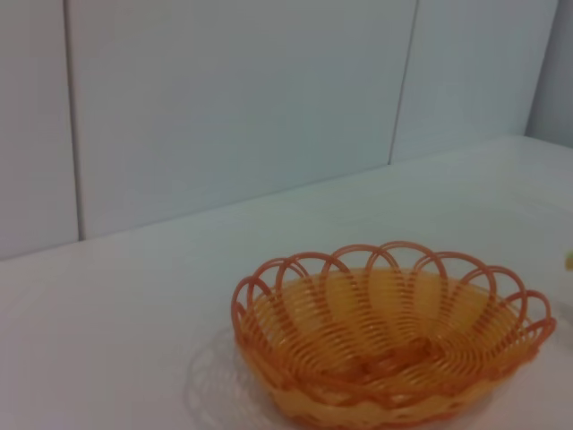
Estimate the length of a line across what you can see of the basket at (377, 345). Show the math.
Physical size ≈ 15.8 cm
Edge pixels: (238, 346), (555, 323)
Size in the image = sqrt((555 - 238)^2 + (346 - 323)^2) = 318 px
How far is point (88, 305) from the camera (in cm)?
34.4
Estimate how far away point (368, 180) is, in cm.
61.8
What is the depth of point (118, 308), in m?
0.344
